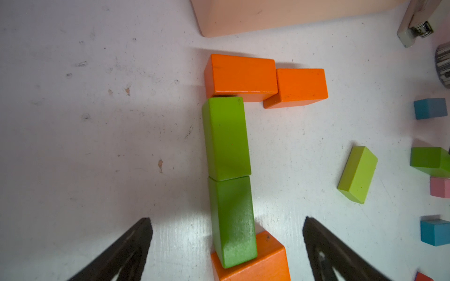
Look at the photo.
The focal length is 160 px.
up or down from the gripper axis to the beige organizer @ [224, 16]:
Up.
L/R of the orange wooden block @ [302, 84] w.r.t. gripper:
Right.
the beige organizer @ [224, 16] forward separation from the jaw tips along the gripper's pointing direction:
9.0 cm.
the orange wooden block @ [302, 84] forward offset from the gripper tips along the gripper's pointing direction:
9.0 cm.
